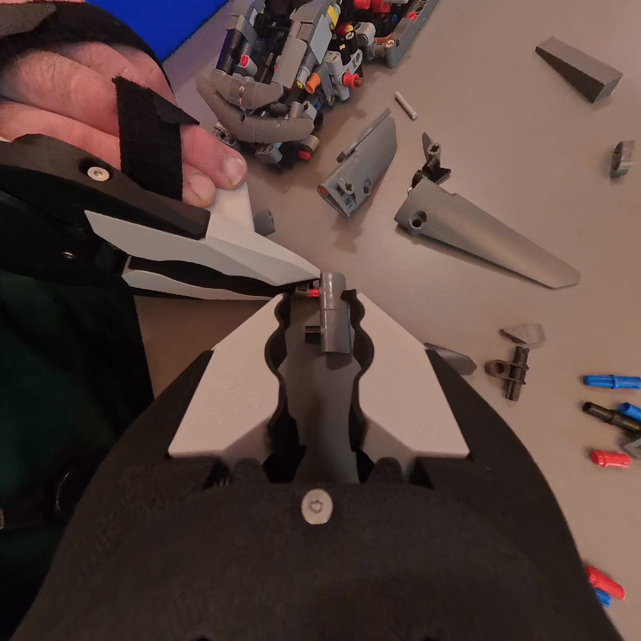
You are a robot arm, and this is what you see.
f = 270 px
**Question:** Looking at this photo, is pixel (x=159, y=202) or the long grey panel at (x=485, y=239) farther from where the picture was taken?
**Answer:** long grey panel at (x=485, y=239)

**Question:** Measure the dark wedge at (x=579, y=69) to the table at (x=485, y=104), straight line. (in centimeters) Round it. Just the number.
**Answer:** 4

**Question:** What's the z-distance of the partly built grey model at (x=294, y=69) from the camera in centimeters? Round it. Just the number.
**Answer:** 15

**Question:** If I'm looking through this camera, how far away is the dark wedge at (x=579, y=69) in centimeters? Round it. Just the number.
**Answer:** 13

**Question:** How much distance separates the camera from pixel (x=154, y=182) in centimeters? Round it. Just the number.
**Answer:** 11

**Question:** Estimate the distance from the camera to the dark grey connector at (x=333, y=312). (in centimeters) Round it. Just the number.
**Answer:** 15

**Question:** distance from the long grey panel at (x=485, y=239) to the red pin at (x=313, y=293) in centimeters? Round it. Just the number.
**Answer:** 9

**Question:** Along the viewing direction, how far away is the red pin at (x=313, y=293) in centimeters? Round it. Just the number.
**Answer:** 16

